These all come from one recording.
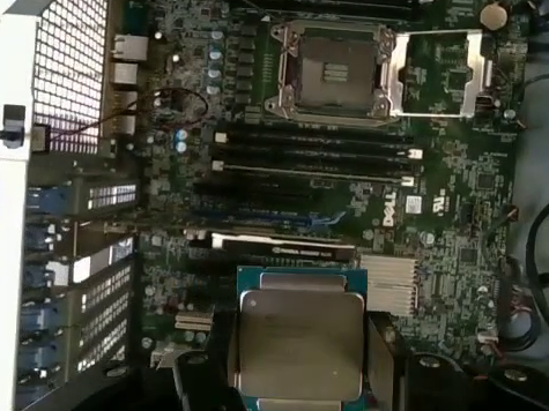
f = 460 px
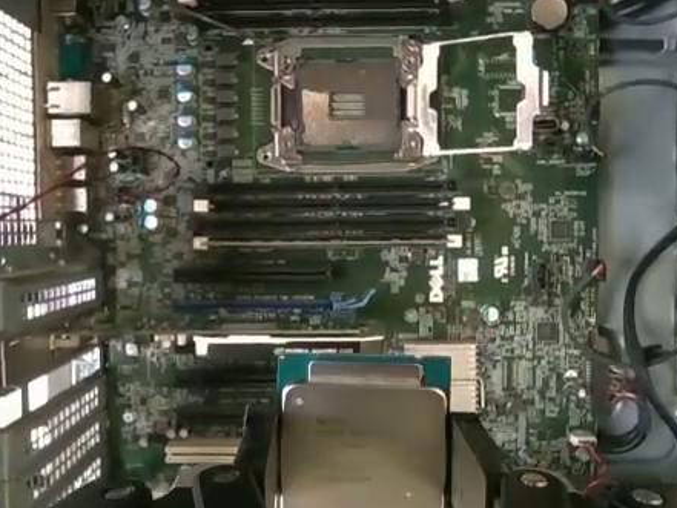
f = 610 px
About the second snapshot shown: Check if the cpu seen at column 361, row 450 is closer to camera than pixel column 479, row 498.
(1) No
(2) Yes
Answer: 1
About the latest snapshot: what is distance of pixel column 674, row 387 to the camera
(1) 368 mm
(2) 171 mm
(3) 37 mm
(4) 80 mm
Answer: 1
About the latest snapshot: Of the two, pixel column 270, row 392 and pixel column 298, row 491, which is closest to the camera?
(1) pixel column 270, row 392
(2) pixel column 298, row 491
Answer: 2
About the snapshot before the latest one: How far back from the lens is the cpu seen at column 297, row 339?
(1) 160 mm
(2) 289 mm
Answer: 1
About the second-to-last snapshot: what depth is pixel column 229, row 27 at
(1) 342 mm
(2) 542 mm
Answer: 1
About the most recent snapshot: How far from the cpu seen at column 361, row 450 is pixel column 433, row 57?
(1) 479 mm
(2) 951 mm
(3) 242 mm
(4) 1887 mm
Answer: 3
